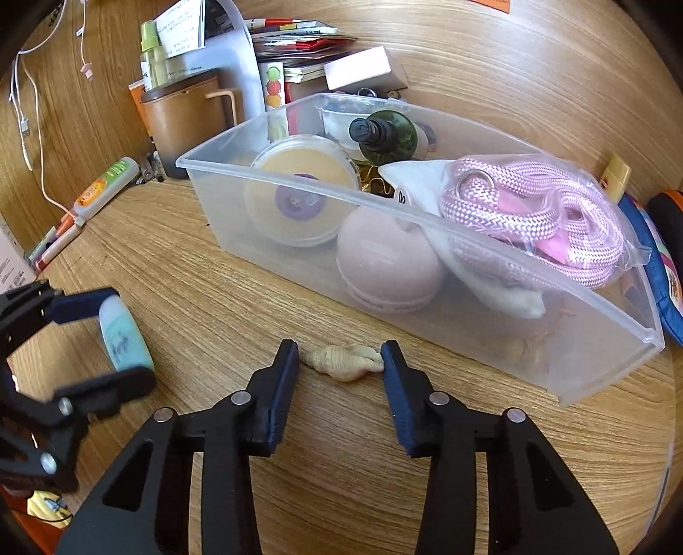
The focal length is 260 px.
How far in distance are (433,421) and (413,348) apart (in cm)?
6.2

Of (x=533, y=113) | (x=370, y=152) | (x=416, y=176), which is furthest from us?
(x=533, y=113)

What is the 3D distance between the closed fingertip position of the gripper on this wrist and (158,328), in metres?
0.11

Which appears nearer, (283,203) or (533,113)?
(283,203)

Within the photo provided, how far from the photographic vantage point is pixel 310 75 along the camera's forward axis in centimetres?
20.7

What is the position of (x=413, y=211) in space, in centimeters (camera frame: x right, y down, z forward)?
(2.4, -2.3, 7.8)

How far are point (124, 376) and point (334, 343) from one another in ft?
0.34

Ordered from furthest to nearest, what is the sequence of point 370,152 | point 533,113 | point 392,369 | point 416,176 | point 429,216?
point 533,113
point 370,152
point 416,176
point 392,369
point 429,216

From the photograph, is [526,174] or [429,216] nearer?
[429,216]

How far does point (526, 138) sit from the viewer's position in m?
0.22

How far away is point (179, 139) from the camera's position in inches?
8.10

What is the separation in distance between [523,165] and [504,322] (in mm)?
89

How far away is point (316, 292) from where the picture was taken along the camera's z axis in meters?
0.15

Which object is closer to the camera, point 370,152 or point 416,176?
point 416,176

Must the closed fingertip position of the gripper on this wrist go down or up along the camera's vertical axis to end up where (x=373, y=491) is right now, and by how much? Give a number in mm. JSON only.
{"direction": "down", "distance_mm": 52}

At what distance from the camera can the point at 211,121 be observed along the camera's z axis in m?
0.21

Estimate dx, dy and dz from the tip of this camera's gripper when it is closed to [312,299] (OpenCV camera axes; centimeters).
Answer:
(-1.5, -2.8, 2.0)

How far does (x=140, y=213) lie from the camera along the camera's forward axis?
213 mm

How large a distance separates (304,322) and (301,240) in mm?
46

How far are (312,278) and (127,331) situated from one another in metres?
0.11

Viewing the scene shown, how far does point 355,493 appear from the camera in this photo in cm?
8.6

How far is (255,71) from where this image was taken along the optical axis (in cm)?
19.1

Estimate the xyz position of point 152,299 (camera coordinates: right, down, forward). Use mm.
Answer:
(-125, 11, 148)

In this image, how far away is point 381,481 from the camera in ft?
0.29

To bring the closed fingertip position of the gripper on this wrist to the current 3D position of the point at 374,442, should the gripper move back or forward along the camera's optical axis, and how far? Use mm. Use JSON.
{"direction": "back", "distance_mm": 28}

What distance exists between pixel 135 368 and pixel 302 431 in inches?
3.20

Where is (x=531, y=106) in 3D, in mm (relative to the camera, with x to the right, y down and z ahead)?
(224, -204, 188)
